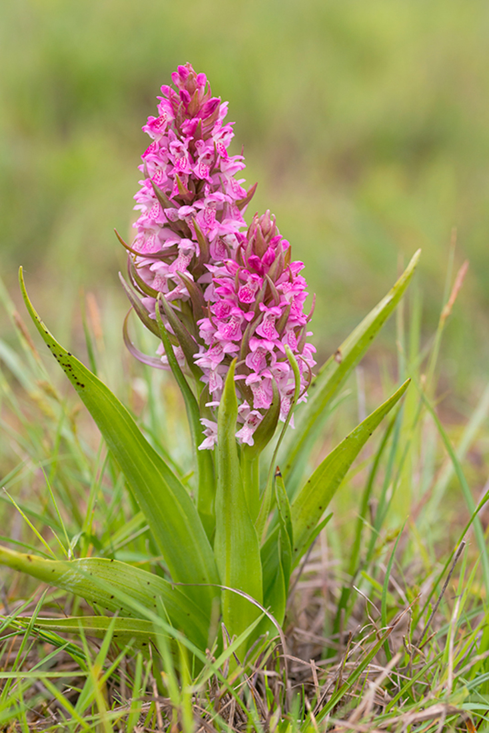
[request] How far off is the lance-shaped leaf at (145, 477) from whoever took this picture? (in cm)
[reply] approximately 20.5 centimetres
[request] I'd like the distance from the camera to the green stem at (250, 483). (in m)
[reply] approximately 0.212 metres
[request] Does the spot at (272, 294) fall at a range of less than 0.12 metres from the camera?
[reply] no
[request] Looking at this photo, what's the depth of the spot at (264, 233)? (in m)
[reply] approximately 0.190 metres
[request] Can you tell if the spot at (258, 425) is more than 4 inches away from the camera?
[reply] yes
